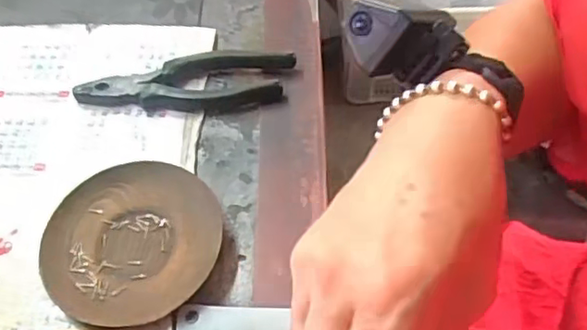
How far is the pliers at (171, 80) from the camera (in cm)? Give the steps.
Edge pixels: (72, 90), (282, 88)
True size across the line of sight ≈ 16.6 cm
Size in the image = √((282 − 72)² + (90 − 88)²) = 210 px
Focal length ≈ 610 px
Depth = focal length × true size ÷ size in the image = 610 × 16.6 ÷ 210 = 48.2 cm
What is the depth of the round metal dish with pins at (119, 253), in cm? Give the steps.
Edge pixels: (39, 244), (221, 243)
True size across the line of sight ≈ 12.0 cm
Size in the image = √((221 − 39)² + (244 − 243)²) = 182 px
Depth = focal length × true size ÷ size in the image = 610 × 12.0 ÷ 182 = 40.2 cm
